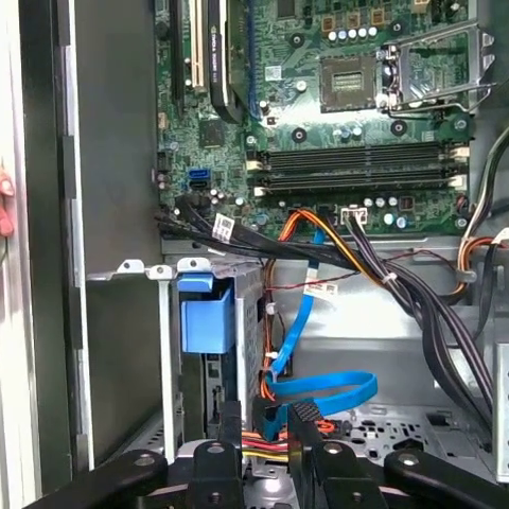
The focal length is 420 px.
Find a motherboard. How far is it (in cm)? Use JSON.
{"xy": [280, 121], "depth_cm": 33.8}
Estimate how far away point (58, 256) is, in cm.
20.8
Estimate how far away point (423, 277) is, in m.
0.329
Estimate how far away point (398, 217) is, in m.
0.315
